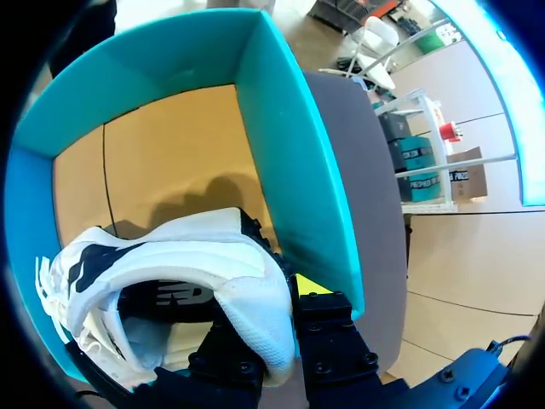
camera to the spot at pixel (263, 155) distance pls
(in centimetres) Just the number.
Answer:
19.4
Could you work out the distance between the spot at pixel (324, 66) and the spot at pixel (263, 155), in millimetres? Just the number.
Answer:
1798
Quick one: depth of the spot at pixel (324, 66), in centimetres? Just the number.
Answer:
131.1
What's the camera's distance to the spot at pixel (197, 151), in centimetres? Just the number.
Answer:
19.6
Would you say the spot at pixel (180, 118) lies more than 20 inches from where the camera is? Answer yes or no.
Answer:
No
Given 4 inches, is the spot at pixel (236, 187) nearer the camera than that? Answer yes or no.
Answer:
No
